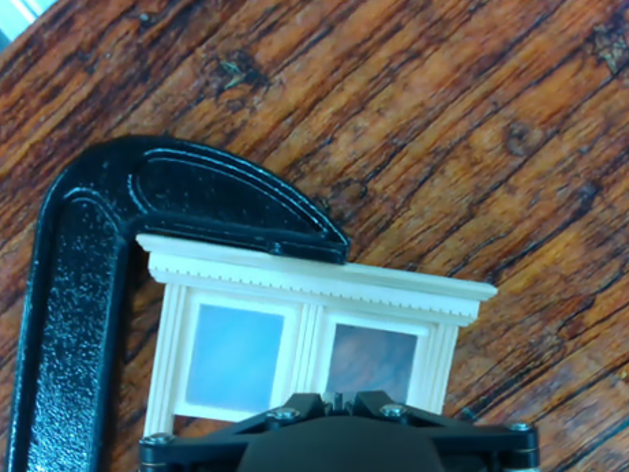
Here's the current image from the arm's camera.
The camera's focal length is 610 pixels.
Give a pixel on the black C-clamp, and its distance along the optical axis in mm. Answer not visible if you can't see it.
<81, 304>, 288 millimetres
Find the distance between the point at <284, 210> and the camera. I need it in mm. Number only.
278
